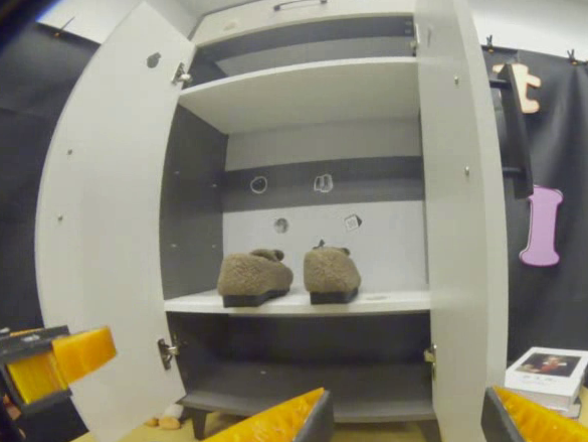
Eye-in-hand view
the surface at (417, 90) z-depth:
0.555 meters
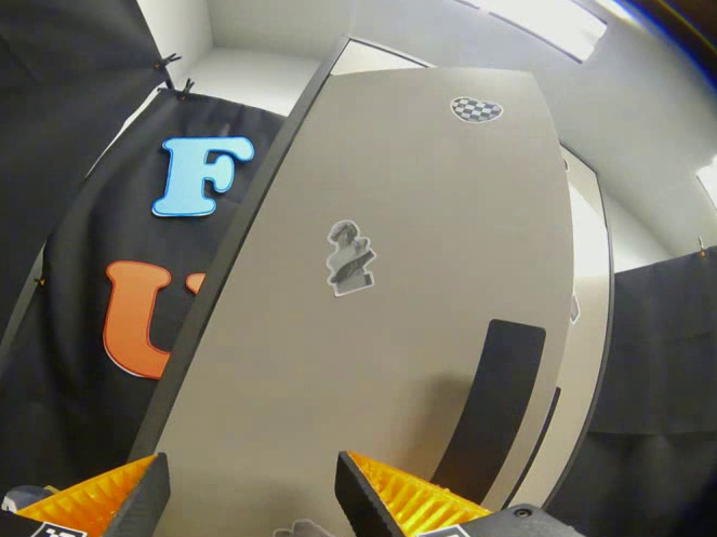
the surface at (29, 368) z-depth:
0.574 meters
